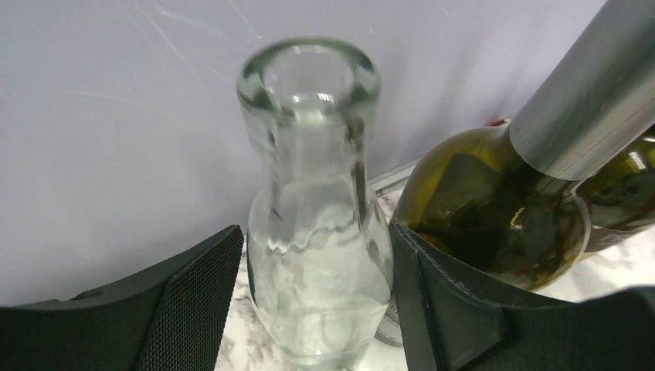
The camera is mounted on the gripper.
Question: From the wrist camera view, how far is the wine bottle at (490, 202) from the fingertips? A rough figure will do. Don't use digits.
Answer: Seventy-three millimetres.

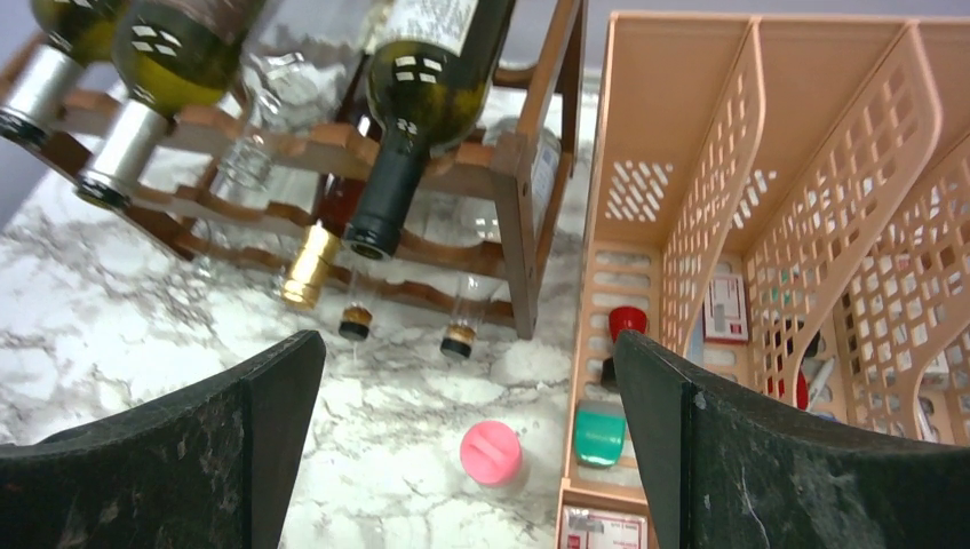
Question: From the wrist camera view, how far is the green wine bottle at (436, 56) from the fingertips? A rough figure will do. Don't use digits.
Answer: One hundred ninety millimetres.

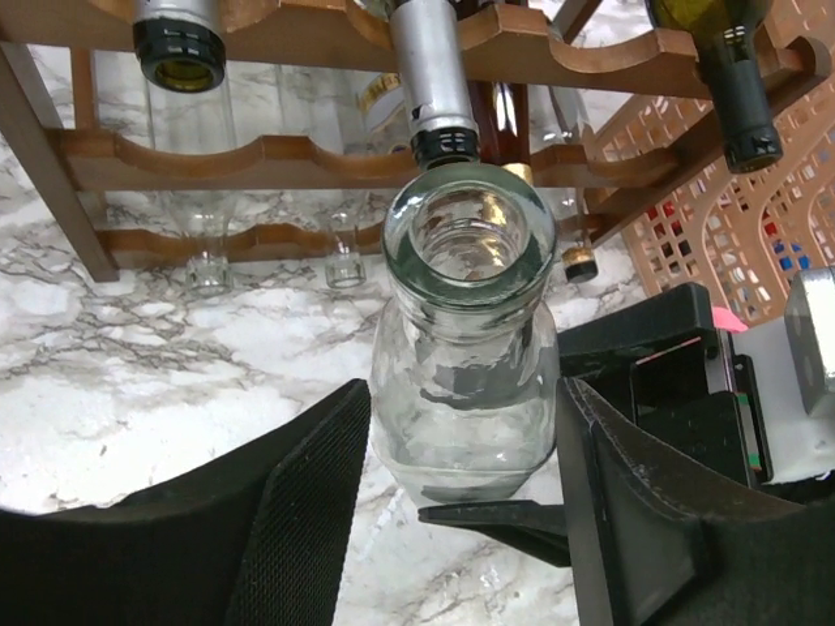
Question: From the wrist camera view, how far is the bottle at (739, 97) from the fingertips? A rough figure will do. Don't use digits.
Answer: Two hundred sixty-three millimetres.

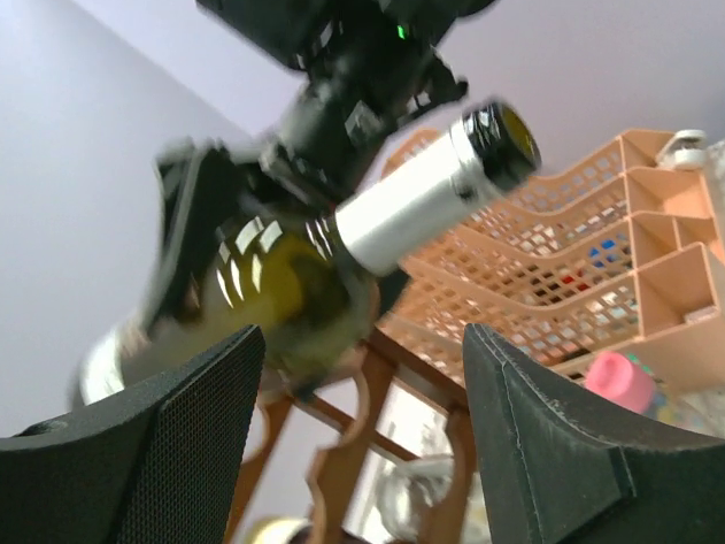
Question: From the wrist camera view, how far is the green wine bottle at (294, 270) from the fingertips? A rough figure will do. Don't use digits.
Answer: Fifty-four millimetres.

